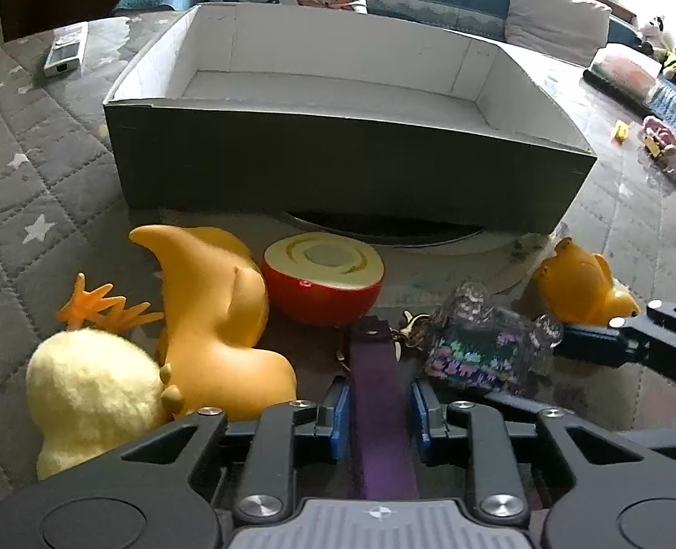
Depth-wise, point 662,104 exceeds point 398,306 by 1296 mm.
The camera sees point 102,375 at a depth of 105 mm.
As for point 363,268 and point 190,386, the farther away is point 363,268.
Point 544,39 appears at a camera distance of 1541 mm.
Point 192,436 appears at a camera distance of 83 mm.
